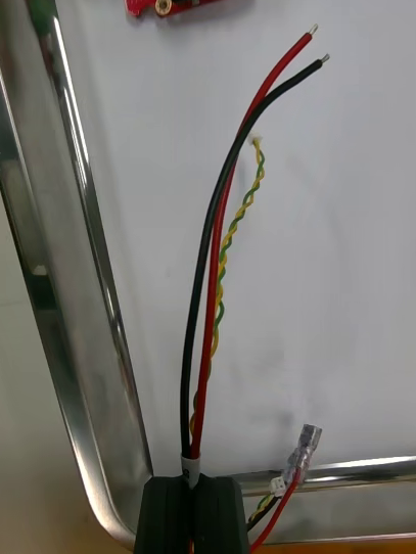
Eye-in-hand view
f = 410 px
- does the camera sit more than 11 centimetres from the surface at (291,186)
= yes
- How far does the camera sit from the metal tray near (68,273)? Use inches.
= 6.1
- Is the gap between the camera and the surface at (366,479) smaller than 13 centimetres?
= no
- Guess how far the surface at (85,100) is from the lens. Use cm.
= 16.2
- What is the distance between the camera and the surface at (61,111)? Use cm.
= 16.0
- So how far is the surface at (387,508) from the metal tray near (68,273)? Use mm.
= 165
